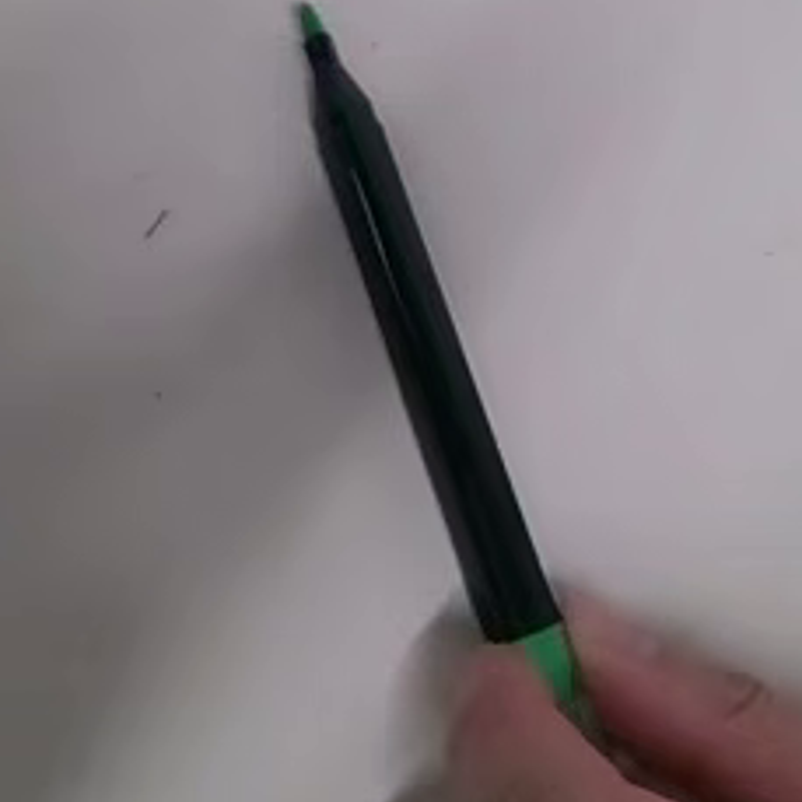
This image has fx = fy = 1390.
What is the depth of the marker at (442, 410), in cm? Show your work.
Actual size ~ 10.2 cm
Edges: (297, 9), (539, 674)
Apparent size = sqrt((539 - 297)**2 + (674 - 9)**2) = 708 px
Depth = focal length * actual size / apparent size = 1390 * 10.2 / 708 = 20.0 cm
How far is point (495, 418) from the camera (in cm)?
20.3
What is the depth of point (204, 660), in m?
0.186
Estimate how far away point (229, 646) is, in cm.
18.8
